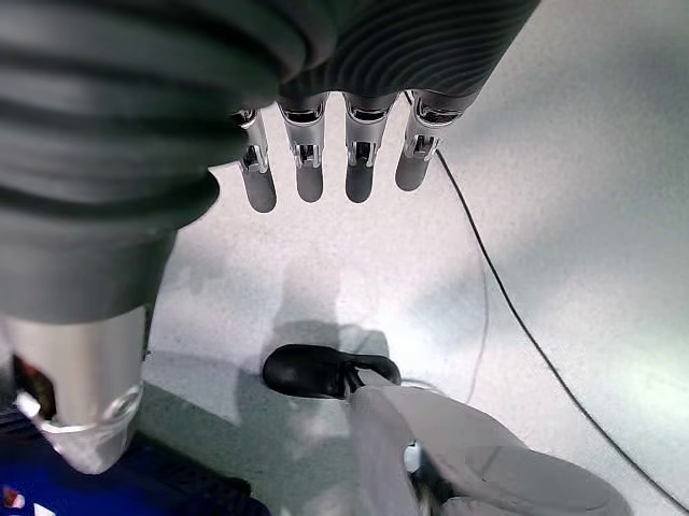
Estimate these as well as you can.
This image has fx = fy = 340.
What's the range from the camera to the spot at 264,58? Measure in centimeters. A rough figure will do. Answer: 5 cm
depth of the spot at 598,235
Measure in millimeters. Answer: 530 mm
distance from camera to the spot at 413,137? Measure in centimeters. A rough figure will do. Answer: 14 cm
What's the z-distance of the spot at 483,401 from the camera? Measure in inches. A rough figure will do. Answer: 20 in
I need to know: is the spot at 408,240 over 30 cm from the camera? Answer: Yep
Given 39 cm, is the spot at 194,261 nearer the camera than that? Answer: Nope
